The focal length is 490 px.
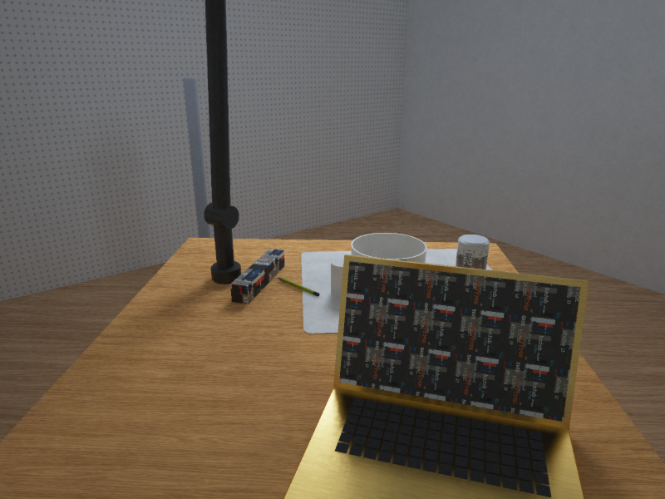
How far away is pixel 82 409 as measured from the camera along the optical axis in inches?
28.88

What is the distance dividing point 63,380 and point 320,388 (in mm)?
418

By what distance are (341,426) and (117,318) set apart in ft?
1.809

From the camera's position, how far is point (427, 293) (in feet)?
2.357

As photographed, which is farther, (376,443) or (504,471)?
(376,443)

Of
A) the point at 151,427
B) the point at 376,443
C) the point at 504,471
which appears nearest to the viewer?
the point at 504,471

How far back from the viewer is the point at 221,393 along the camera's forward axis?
0.769 meters

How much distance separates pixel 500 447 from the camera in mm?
648

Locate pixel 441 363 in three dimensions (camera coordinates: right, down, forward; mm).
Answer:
(160, 167, 720)

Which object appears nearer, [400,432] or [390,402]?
[400,432]

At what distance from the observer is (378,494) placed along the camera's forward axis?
0.578m

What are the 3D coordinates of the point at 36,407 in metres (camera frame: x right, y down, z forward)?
(-0.443, 0.237, 0.737)

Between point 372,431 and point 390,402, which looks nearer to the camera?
point 372,431

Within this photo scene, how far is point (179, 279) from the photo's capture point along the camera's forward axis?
1168 millimetres

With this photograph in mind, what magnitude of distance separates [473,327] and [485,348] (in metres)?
0.034

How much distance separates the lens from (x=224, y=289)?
3.669 feet

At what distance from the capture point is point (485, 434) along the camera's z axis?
0.671 m

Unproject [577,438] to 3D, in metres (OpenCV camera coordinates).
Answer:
(0.339, 0.262, 0.681)

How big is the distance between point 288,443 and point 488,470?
0.261 m

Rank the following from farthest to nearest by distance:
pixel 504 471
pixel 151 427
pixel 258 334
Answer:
pixel 258 334 → pixel 151 427 → pixel 504 471

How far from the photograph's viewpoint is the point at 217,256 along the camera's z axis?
113.5cm

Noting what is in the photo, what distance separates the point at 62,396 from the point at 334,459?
44.3 cm

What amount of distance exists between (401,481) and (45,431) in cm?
49.6
